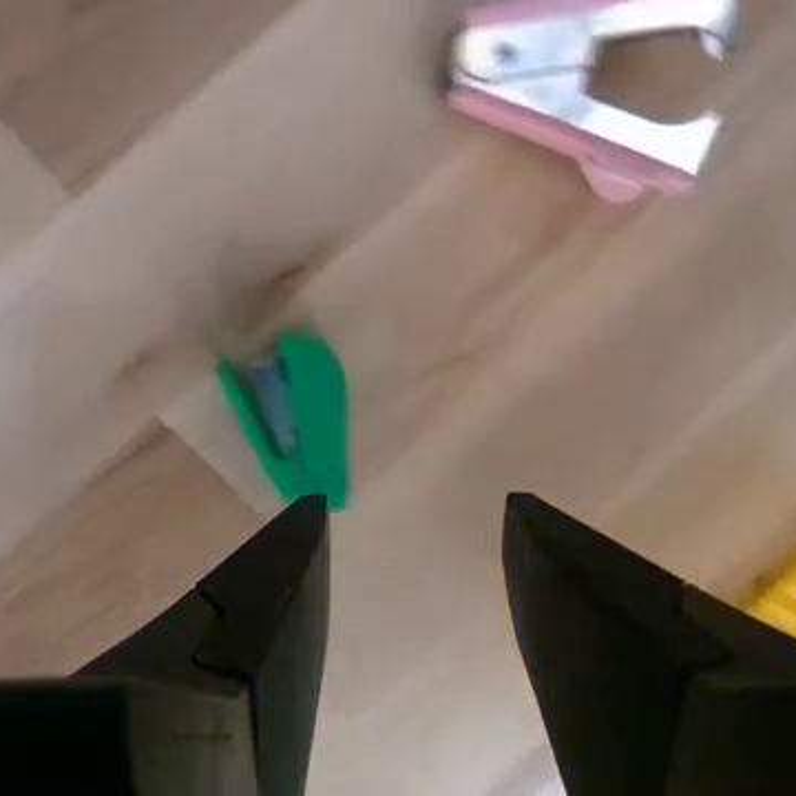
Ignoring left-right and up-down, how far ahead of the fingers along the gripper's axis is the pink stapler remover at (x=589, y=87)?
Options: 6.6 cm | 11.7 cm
6.6 cm

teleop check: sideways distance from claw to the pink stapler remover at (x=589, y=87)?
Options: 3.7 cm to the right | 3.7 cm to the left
3.7 cm to the right

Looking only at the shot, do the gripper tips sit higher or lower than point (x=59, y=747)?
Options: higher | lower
higher

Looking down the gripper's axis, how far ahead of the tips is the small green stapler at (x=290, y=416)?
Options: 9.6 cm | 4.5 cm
4.5 cm

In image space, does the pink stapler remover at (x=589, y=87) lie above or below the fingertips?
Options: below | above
above

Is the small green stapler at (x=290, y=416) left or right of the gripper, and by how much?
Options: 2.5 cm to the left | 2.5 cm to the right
2.5 cm to the left

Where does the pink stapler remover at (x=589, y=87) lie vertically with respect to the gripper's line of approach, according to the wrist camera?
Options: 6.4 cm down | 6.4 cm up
6.4 cm up

